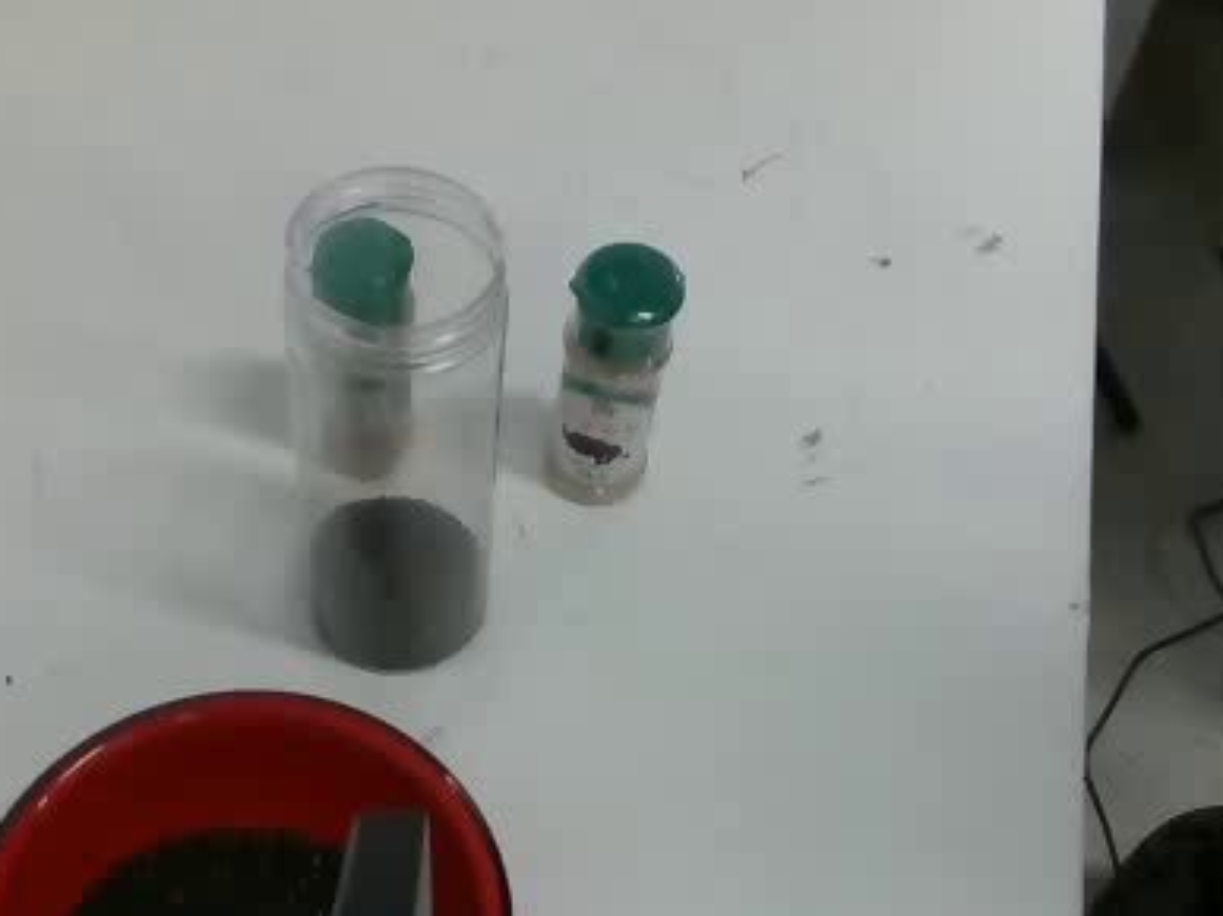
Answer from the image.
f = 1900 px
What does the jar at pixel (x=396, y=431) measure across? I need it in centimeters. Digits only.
6.2

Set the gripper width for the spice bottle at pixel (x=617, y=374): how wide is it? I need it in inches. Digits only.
1.3

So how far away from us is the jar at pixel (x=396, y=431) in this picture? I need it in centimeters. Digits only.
55.0

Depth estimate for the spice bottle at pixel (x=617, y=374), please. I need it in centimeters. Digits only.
64.6

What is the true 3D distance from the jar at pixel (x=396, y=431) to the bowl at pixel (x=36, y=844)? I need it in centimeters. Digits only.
16.4

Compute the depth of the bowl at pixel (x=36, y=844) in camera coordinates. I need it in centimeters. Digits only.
56.9

